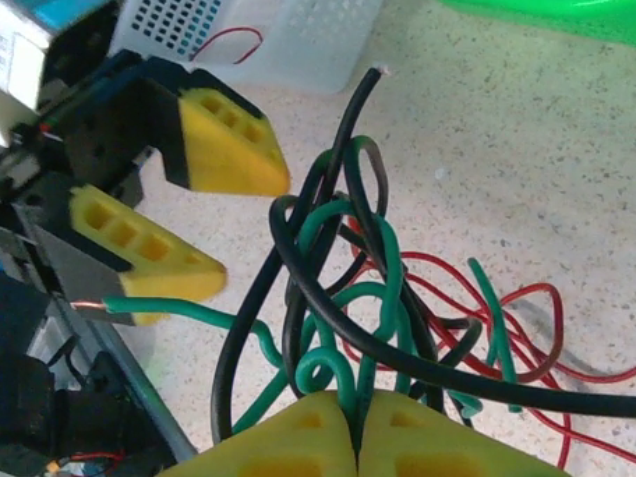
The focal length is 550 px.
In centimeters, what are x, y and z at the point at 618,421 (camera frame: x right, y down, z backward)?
(13.9, 8.5, -24.5)

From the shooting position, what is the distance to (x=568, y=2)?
0.712 ft

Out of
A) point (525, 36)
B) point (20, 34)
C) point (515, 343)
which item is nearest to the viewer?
point (20, 34)

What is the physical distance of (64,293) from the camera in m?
0.218

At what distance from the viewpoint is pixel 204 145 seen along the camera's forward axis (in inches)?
10.23

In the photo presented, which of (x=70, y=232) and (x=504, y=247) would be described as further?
(x=504, y=247)

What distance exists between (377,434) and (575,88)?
0.298 meters

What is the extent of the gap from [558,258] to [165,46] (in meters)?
0.525

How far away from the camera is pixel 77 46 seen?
7.70 inches

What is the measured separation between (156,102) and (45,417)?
328mm

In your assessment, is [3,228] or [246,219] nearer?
[3,228]

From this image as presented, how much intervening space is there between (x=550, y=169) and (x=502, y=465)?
0.274 metres

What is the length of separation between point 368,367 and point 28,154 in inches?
7.29

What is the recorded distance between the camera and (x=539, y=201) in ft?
1.003

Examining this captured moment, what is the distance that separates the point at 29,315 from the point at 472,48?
69.4 cm

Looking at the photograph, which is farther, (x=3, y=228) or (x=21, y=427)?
(x=21, y=427)

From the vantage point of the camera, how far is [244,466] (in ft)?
0.232

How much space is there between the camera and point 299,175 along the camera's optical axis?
0.472 metres

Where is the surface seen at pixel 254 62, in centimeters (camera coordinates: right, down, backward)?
(-4.3, -12.1, -37.4)

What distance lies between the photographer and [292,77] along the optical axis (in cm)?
41.1

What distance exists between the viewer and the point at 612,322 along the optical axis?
0.851 ft

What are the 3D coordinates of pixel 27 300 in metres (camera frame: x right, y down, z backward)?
(-0.398, 0.085, -0.773)

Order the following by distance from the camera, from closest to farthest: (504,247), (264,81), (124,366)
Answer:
(504,247)
(264,81)
(124,366)
